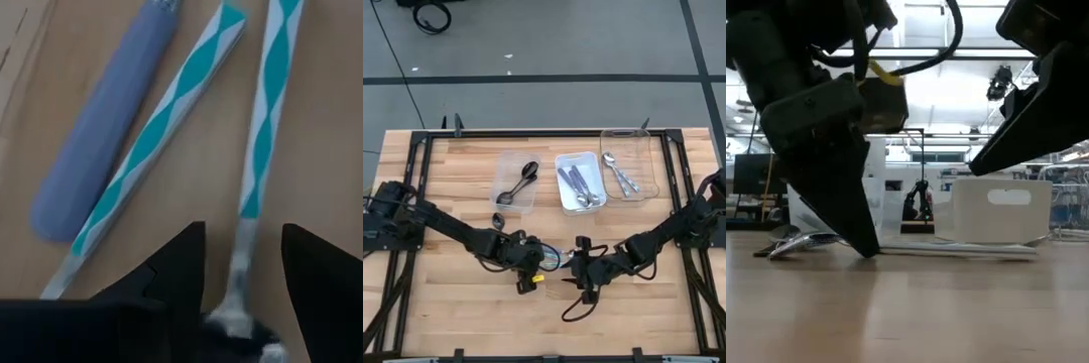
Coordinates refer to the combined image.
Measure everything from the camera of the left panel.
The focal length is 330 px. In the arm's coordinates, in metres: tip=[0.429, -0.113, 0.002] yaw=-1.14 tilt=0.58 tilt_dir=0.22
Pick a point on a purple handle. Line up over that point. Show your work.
Purple handle: at (101, 131)
Spot straight below the gripper: (249, 241)
Error right in the image ≈ -0.050 m
Error up in the image ≈ 0.035 m
Image right, in the arm's axes = (cos(yaw), sin(yaw)) = (cos(-1.14), sin(-1.14)) = (0.418, -0.909)
Image up, in the arm's axes = (-sin(yaw), cos(yaw)) = (0.909, 0.418)
Move = error right · image right + error up · image up = -0.050 · (0.418, -0.909) + 0.035 · (0.909, 0.418) = (0.011, 0.060) m
New position = tip + move = (0.429, -0.113) + (0.011, 0.060) = (0.440, -0.053) m
Distance to move = √(0.011² + 0.060²) = 0.061 m
Lined up before moving (within 0.02 m)? 0.061 ≥ 0.02, so no
